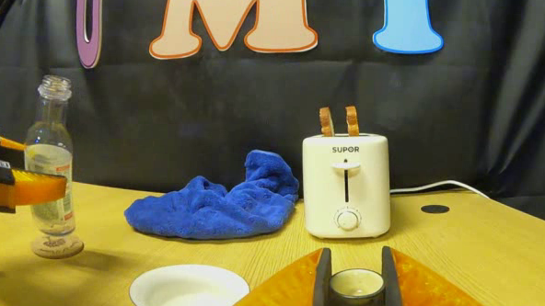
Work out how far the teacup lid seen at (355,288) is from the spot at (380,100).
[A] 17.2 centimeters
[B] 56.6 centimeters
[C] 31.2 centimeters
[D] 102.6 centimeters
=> B
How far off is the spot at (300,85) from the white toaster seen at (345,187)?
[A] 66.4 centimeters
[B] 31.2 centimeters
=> B
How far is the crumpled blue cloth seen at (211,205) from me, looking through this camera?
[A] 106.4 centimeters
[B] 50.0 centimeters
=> B
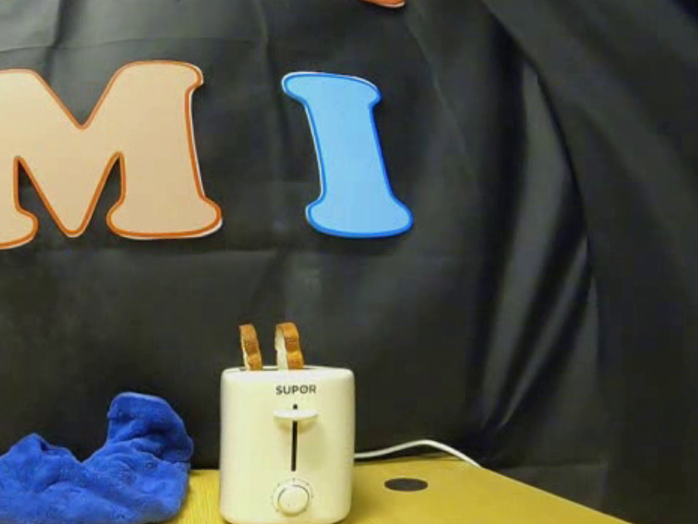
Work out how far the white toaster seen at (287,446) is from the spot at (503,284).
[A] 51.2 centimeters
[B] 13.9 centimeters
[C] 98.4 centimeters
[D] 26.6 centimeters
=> A
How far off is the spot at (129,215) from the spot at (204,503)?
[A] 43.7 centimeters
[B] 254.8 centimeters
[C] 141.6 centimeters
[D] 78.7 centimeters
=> A
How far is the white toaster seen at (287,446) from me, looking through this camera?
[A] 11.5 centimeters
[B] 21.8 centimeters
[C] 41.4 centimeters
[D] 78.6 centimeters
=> C
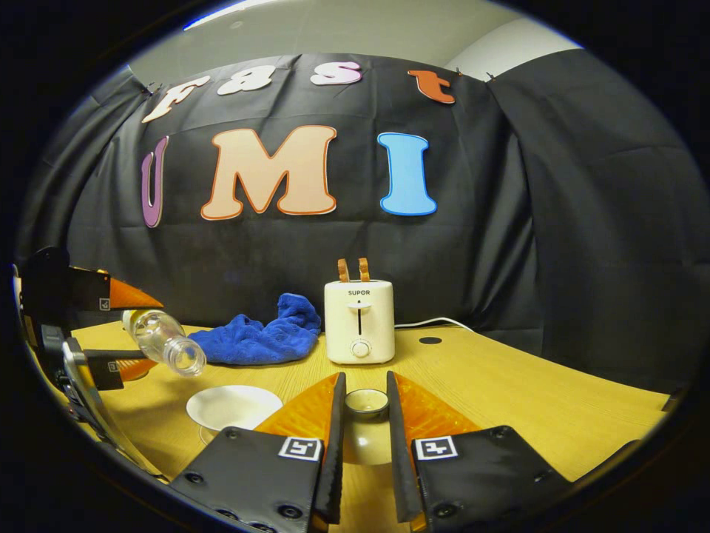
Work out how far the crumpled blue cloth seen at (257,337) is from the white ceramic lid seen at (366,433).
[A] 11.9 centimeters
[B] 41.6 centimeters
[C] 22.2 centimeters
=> B
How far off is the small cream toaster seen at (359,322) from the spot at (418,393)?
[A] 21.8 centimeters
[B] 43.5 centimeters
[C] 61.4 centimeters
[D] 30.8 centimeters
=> D
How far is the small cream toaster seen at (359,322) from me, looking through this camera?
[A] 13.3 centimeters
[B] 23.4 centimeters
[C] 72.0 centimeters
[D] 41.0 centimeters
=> D
